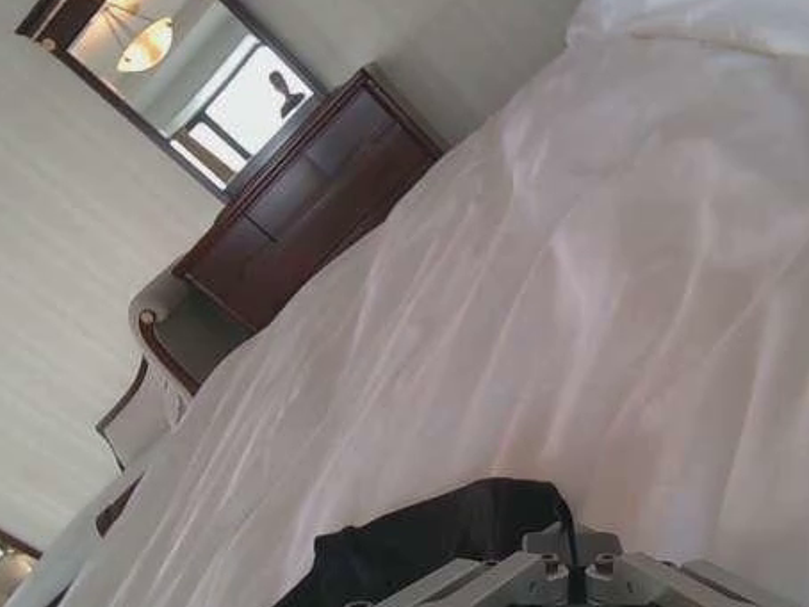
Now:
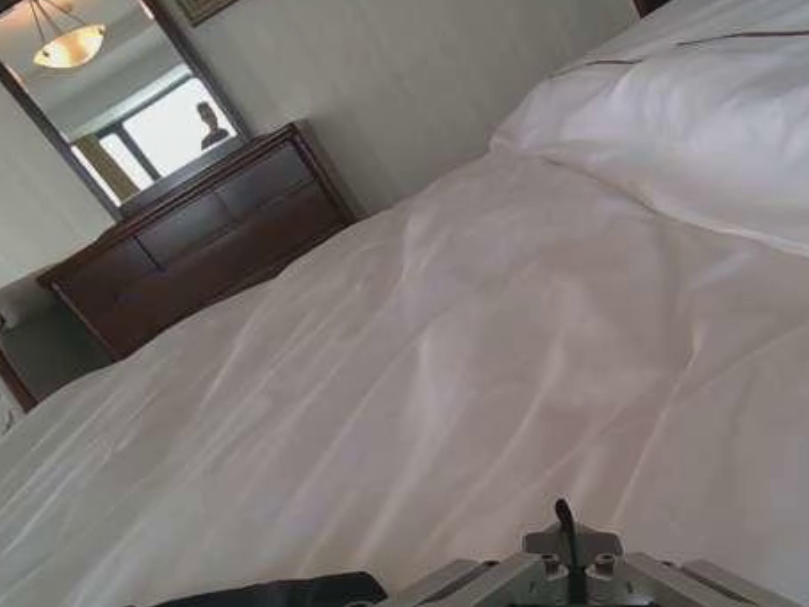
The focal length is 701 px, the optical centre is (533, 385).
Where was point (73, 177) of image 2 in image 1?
[179, 170]
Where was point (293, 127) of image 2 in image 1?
[364, 72]
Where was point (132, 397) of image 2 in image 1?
[287, 356]
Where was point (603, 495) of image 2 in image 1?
[796, 340]
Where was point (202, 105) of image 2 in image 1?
[273, 75]
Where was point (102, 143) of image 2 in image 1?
[192, 134]
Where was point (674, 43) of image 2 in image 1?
out of view
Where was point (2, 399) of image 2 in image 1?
[170, 386]
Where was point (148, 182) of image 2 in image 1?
[242, 162]
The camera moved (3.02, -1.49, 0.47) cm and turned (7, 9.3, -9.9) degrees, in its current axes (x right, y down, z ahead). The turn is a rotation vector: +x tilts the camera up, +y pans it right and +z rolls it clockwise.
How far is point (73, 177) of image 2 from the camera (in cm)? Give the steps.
Match in image 1: (179, 170)
Lens distortion: small
Corrected for the turn = (179, 170) rotated by (-7, -9.3, 9.9) degrees = (79, 174)
Shift in x = 79 - 73 = 6 px, too small to triangulate
Depth ≈ 293.3 cm
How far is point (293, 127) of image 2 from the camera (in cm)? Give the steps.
Match in image 1: (364, 72)
Lens distortion: small
Corrected for the turn = (364, 72) rotated by (-7, -9.3, 9.9) degrees = (300, 124)
Shift in x = 300 - 293 = 7 px, too small to triangulate
Depth ≈ 263.0 cm
